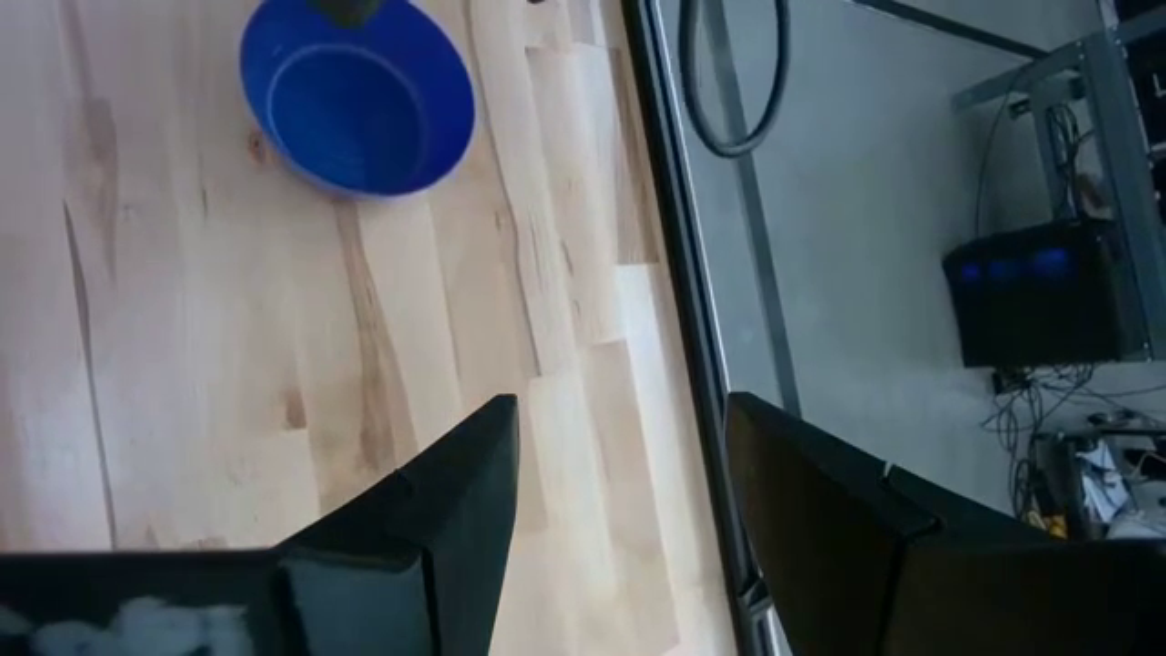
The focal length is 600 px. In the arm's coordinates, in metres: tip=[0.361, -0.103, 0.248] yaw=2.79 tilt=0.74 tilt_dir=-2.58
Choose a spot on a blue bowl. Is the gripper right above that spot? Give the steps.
Blue bowl: at (357, 92)
Where the gripper would land: (373, 439)
Offset right in the image ~ -0.027 m
Offset up in the image ~ 0.203 m
Image right, in the arm's axes = (cos(yaw), sin(yaw)) = (cos(2.79), sin(2.79)) = (-0.939, 0.344)
Image up, in the arm's axes = (-sin(yaw), cos(yaw)) = (-0.344, -0.939)
Move = offset right * image right + offset up * image up = -0.027 * (-0.939, 0.344) + 0.203 * (-0.344, -0.939) = (-0.044, -0.200) m
Target = tip + move = (0.361, -0.103) + (-0.044, -0.200) = (0.317, -0.303) m
Distance to move = sqrt((-0.044)**2 + (-0.200)**2) = 0.205 m
Lined up (within 0.02 m)? 0.205 >= 0.02, so no
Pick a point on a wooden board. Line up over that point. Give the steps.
Wooden board: at (261, 328)
Where the gripper would land: (373, 439)
Offset right in the image ~ -0.062 m
Offset up in the image ~ 0.057 m
Image right, in the arm's axes = (cos(yaw), sin(yaw)) = (cos(2.79), sin(2.79)) = (-0.939, 0.344)
Image up, in the arm's axes = (-sin(yaw), cos(yaw)) = (-0.344, -0.939)
Move = offset right * image right + offset up * image up = -0.062 * (-0.939, 0.344) + 0.057 * (-0.344, -0.939) = (0.039, -0.075) m
Target = tip + move = (0.361, -0.103) + (0.039, -0.075) = (0.400, -0.178) m
Distance to move = sqrt(0.039**2 + (-0.075)**2) = 0.085 m
Lined up before the move (within 0.02 m)? 0.085 >= 0.02, so no
